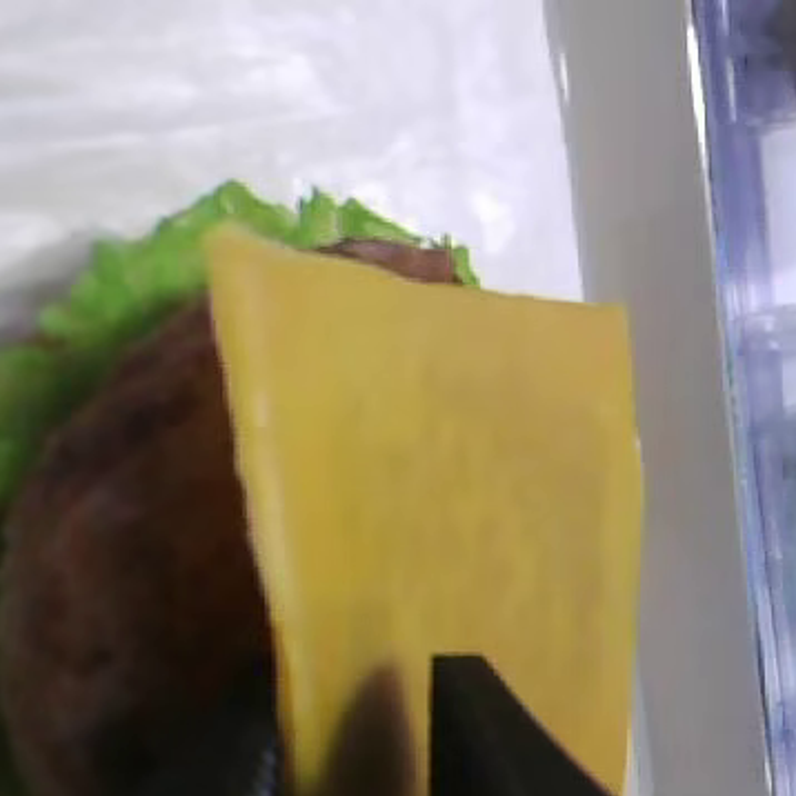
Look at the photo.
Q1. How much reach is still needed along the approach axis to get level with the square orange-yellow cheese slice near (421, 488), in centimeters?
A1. 1.1 centimeters ahead.

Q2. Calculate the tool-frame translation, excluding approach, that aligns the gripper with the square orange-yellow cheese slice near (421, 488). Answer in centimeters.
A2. It's 0.6 centimeters to the right and 2.5 centimeters up in the gripper's frame.

